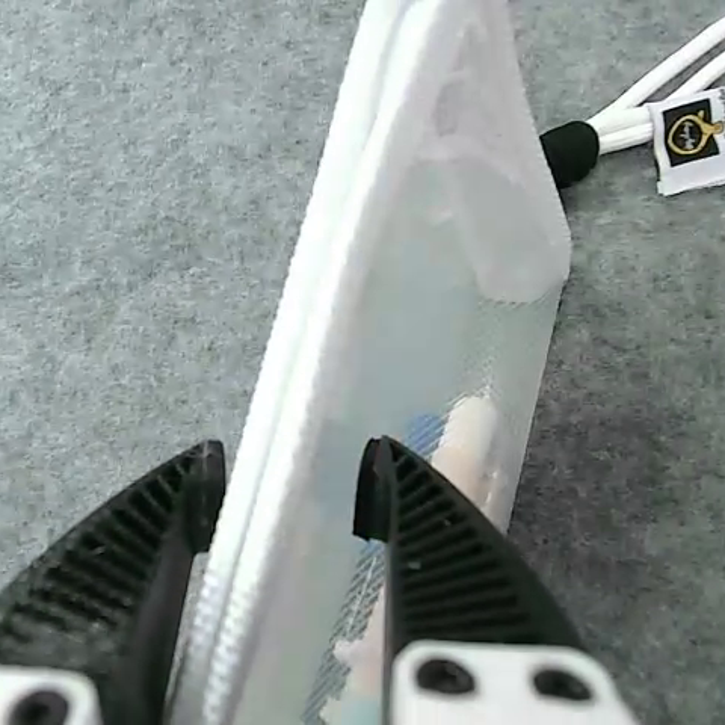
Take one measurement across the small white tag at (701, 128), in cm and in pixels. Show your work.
Physical size ≈ 2.6 cm
Opposite edges: (695, 94), (713, 186)
Apparent size = √((713 − 695)² + (186 − 94)²) = 94 px
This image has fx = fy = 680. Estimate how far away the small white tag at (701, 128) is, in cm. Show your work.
Distance from the camera = focal length × physical size / apparent size = 680 × 2.6 / 94 = 18.8 cm
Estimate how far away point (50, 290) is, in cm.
20.2
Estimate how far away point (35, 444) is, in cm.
19.3
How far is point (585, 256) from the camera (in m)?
0.180
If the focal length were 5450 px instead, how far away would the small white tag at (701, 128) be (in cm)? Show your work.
Distance from the camera = focal length × physical size / apparent size = 5450 × 2.6 / 94 = 150.7 cm
